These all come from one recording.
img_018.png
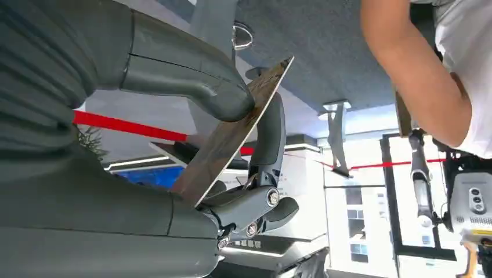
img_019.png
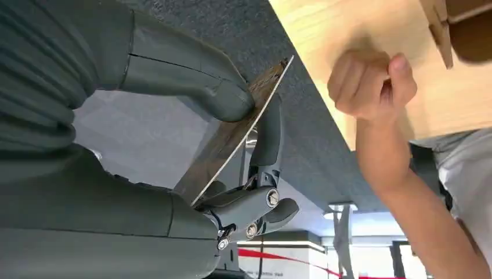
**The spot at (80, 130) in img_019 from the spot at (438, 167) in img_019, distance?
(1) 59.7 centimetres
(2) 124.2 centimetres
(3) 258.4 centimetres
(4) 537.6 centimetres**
(3)

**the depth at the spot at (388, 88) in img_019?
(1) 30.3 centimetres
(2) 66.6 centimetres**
(1)

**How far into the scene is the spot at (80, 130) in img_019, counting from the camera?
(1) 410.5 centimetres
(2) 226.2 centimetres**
(2)

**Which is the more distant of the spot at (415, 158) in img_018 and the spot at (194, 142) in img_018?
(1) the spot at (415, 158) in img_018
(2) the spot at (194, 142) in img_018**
(1)

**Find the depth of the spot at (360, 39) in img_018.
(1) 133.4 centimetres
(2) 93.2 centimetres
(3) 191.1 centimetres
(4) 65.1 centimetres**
(3)

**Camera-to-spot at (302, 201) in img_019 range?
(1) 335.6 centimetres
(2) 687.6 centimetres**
(1)

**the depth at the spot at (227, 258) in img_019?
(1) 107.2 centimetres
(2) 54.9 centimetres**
(1)

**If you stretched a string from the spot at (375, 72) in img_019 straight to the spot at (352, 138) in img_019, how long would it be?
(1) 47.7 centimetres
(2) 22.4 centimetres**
(2)

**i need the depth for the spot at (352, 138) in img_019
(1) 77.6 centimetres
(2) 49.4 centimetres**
(2)

